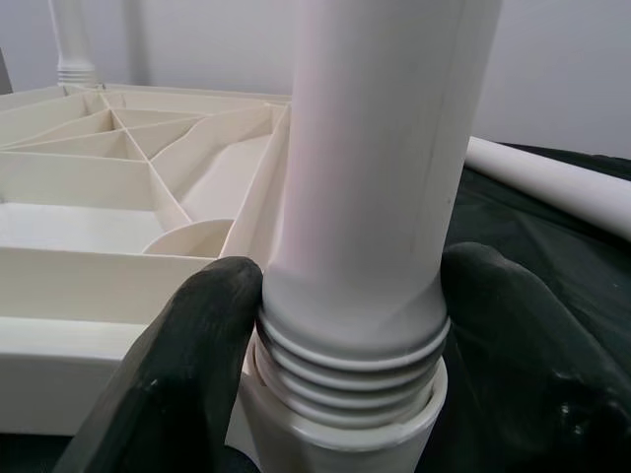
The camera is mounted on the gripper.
> Estimate the distance between the camera and the point at (231, 288). In centimeters, please.
about 8.1 centimetres
> Depth check: is the point at (471, 328) in front of the point at (7, 199) from the camera's point of view?
yes
> How far into the scene is the point at (455, 84), counting from the camera in centimeters?
about 6.5 centimetres
> Let me know the depth of the point at (441, 196). In centimeters, please.
about 7.3 centimetres
> Range to the point at (510, 168) in centimeters?
about 34.0 centimetres
> How far away does the point at (174, 319) sit from the point where this was shot in centimeters?
about 6.6 centimetres
